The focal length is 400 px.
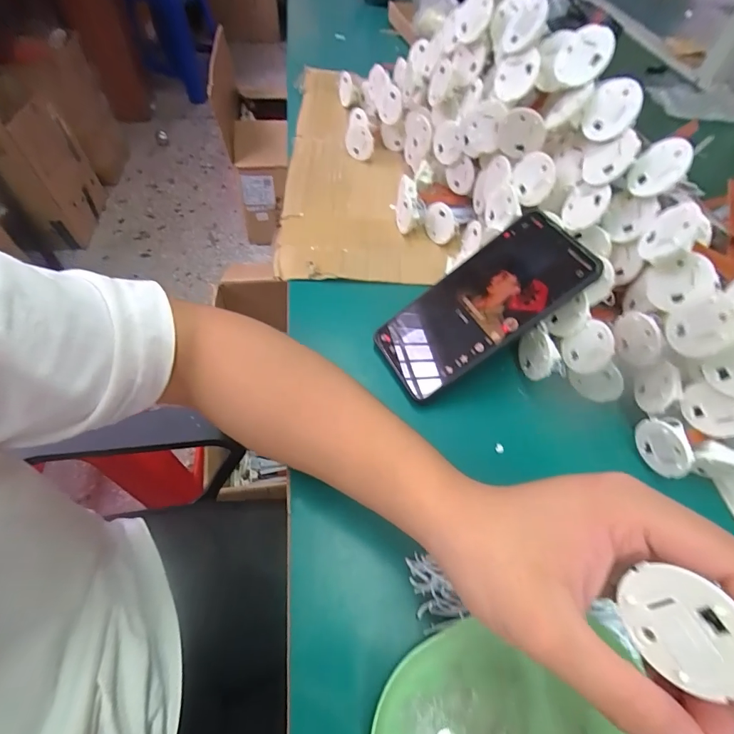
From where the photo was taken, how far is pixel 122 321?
24.1 cm

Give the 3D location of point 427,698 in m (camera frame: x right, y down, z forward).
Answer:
(0.031, 0.173, 0.209)

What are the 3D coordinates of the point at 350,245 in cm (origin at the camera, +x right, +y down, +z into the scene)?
(-1.6, -12.3, 40.3)

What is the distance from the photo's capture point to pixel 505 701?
211mm

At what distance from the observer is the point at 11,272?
20.7cm

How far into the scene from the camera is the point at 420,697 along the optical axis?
20.9 centimetres

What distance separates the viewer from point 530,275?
11.66 inches

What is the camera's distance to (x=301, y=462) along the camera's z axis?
0.238 m

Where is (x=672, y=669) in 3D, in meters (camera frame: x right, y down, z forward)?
(0.103, 0.102, 0.135)

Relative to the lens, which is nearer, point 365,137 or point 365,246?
point 365,246

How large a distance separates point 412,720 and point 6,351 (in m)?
0.270

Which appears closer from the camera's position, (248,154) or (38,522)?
(38,522)

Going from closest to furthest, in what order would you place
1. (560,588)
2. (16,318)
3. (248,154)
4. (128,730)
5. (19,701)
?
1. (560,588)
2. (16,318)
3. (19,701)
4. (128,730)
5. (248,154)

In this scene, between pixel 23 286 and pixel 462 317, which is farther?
pixel 462 317

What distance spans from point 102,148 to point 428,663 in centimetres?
179.1

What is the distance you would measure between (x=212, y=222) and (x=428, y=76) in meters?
1.255

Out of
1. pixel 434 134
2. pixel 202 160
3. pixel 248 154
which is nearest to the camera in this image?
pixel 434 134

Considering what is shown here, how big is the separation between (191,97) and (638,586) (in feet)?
7.380

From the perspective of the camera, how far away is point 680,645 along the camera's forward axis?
0.133 metres

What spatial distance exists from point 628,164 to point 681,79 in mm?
705

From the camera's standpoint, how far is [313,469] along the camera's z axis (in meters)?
0.236

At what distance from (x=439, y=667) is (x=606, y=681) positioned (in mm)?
108

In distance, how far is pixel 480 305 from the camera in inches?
11.97
